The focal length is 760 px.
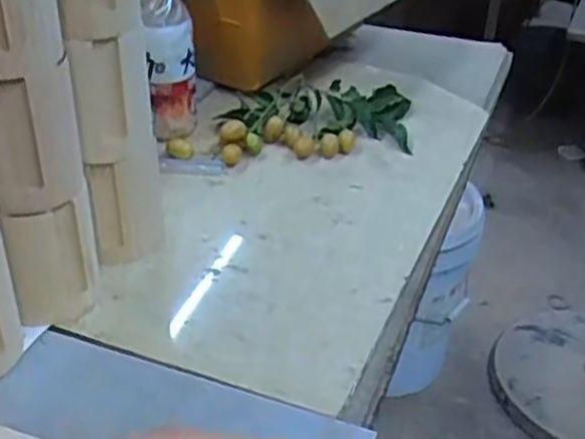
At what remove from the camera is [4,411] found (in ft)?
1.700

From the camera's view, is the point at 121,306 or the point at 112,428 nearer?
the point at 112,428

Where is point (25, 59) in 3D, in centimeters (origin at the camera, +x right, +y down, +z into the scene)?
(-16.7, -10.0, 48.4)

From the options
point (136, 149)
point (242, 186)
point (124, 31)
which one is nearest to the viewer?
point (124, 31)

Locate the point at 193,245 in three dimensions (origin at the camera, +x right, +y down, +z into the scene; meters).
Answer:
(-0.086, 0.022, 0.671)

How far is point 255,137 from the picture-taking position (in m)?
0.797

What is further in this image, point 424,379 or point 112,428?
point 424,379

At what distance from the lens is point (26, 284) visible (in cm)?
55.8

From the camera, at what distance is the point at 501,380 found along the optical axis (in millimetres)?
1493

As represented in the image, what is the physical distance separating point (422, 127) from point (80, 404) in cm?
50.6

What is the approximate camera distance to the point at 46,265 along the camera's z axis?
560 mm

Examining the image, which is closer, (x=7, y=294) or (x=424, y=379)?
(x=7, y=294)

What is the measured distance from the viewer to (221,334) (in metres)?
0.581

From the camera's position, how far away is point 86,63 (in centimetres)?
54.7

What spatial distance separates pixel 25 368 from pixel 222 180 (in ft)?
0.925

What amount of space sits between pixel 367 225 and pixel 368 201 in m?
0.043

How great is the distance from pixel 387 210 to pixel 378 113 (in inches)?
7.24

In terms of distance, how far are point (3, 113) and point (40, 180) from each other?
55 mm

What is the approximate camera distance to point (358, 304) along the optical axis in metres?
0.612

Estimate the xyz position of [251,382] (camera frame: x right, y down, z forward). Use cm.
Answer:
(-2.9, 11.5, 53.9)

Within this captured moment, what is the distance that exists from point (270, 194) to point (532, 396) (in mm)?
932

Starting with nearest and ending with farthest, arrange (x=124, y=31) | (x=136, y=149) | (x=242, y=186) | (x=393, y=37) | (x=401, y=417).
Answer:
(x=124, y=31)
(x=136, y=149)
(x=242, y=186)
(x=393, y=37)
(x=401, y=417)

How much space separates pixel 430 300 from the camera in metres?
1.357
